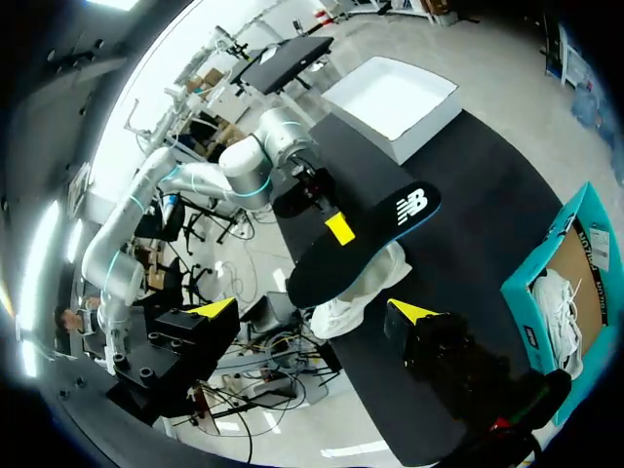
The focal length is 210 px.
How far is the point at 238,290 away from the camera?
185.1 centimetres

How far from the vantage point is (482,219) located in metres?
0.351

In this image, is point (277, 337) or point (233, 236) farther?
point (233, 236)

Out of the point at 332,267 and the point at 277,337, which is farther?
the point at 277,337

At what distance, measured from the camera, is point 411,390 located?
32.6 cm

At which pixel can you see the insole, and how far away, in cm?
(360,244), 26.7 cm

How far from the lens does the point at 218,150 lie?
7.062 feet

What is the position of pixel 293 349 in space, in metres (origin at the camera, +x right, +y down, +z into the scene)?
(-0.124, 0.754, 1.143)

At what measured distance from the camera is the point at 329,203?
0.297m

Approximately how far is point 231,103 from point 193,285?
2.992 metres

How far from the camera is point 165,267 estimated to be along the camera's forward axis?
180.2 cm

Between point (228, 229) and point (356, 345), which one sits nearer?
point (356, 345)

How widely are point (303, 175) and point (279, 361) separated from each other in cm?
120.9

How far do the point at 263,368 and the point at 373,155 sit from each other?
1218 mm

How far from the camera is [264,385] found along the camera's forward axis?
102.9 centimetres

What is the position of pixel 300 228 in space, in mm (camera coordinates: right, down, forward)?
(-40, -4, 637)

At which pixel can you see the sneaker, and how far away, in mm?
[356,298], 367 mm

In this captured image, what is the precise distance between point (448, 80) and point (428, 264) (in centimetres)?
50.3

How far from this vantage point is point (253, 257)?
184.3 centimetres

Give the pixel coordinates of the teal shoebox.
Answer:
(532, 292)
